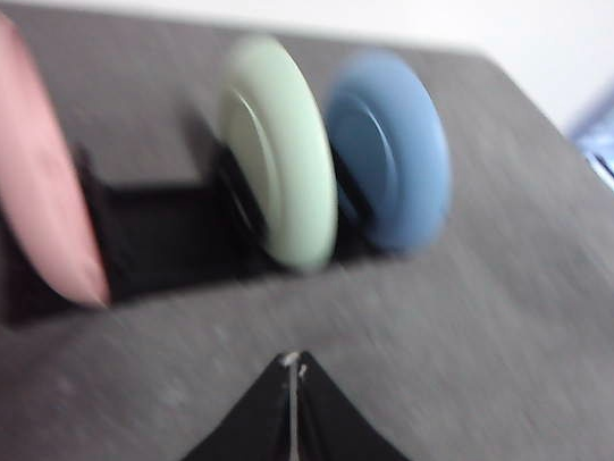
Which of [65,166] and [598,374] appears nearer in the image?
[65,166]

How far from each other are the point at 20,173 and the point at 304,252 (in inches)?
8.31

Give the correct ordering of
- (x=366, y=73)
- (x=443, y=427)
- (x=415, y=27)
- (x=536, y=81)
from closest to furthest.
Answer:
(x=366, y=73)
(x=443, y=427)
(x=415, y=27)
(x=536, y=81)

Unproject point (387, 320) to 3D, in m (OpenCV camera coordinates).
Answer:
(0.082, 0.092, 0.523)

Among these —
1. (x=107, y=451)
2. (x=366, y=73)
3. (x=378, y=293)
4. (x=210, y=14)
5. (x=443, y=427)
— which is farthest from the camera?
(x=210, y=14)

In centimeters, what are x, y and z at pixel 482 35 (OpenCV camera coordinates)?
(34.1, -37.8, 102.7)

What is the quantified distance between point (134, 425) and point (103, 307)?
0.318 feet

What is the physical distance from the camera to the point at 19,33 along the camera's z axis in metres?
0.57

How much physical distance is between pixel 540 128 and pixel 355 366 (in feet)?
2.33

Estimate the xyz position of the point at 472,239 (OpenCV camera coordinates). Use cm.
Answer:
(21.4, 1.1, 67.3)

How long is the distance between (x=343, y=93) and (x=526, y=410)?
361 mm

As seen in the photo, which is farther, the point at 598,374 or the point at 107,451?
the point at 598,374

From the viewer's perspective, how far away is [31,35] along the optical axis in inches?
22.64

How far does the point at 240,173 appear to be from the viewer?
0.44m

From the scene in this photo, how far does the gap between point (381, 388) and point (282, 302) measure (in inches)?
4.71

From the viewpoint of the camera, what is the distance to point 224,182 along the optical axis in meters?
0.49

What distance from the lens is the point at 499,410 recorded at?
0.51 meters

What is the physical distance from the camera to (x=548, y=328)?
62.0cm

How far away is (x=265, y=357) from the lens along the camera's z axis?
43.9cm

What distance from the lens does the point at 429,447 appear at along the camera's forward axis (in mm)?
445

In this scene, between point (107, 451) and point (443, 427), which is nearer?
point (107, 451)

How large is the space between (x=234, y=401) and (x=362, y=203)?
21.4 centimetres

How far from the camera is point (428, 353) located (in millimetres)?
516
